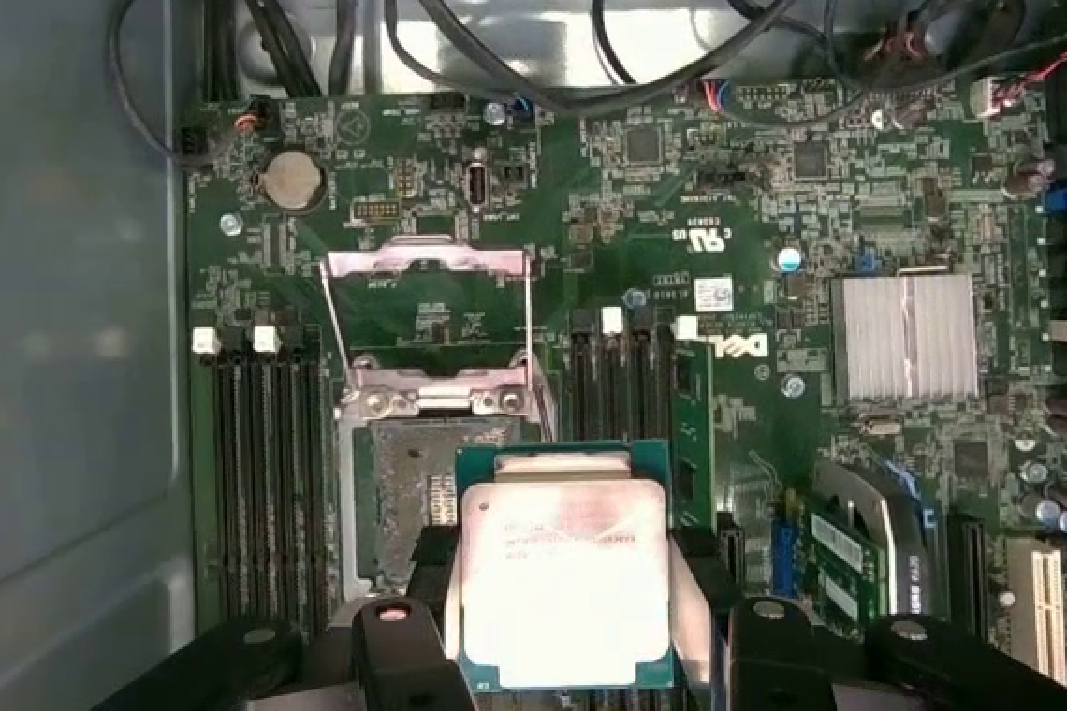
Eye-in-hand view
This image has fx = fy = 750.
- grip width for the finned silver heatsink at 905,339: 4.6 cm.
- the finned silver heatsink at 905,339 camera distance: 24.7 cm.
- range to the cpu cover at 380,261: 25.8 cm.
